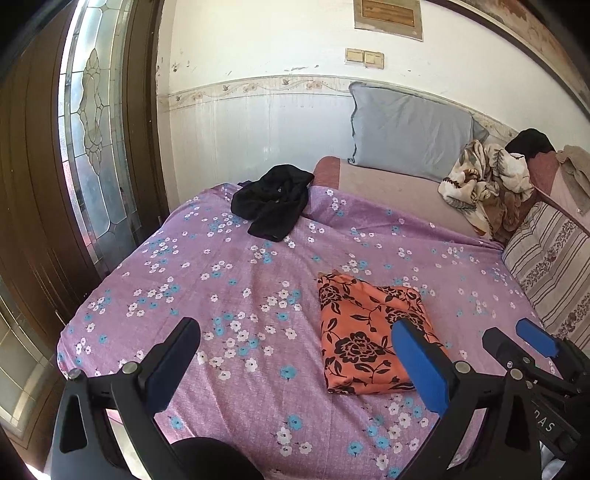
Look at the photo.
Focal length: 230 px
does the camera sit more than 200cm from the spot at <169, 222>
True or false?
False.
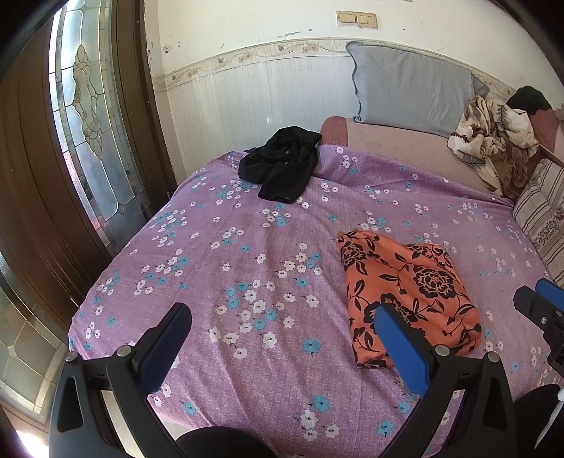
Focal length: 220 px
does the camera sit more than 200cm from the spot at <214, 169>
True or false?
False.
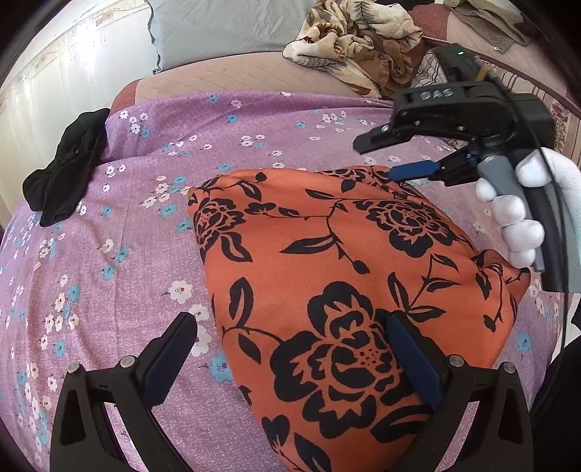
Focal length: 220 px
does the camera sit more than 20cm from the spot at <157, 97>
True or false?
True.
